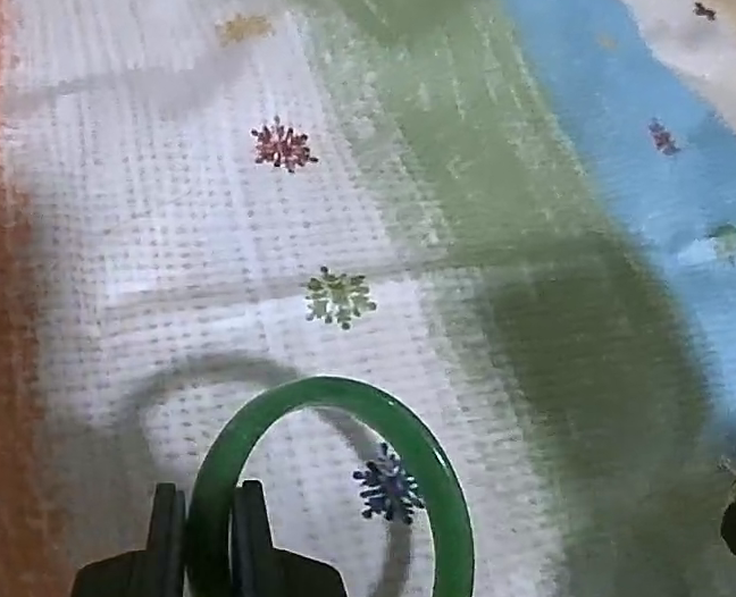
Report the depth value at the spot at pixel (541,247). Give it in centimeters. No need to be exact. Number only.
25
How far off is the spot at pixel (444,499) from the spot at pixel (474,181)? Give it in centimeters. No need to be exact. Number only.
14
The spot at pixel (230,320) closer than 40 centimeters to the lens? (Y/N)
Y
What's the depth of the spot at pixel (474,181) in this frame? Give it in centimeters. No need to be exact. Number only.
25
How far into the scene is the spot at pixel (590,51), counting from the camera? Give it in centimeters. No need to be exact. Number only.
33
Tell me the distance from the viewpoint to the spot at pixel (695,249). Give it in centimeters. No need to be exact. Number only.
28
